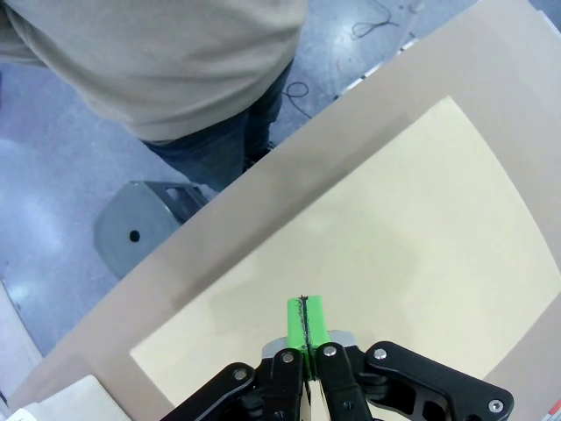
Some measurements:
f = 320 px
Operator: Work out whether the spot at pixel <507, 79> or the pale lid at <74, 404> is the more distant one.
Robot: spot at pixel <507, 79>
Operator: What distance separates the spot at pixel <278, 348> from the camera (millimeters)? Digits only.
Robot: 112
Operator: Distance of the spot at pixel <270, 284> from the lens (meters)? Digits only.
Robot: 0.226
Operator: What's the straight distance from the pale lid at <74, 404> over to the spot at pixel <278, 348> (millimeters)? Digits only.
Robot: 355
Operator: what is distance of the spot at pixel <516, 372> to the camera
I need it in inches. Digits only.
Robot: 13.2
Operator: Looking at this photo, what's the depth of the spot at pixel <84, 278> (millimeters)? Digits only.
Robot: 1269
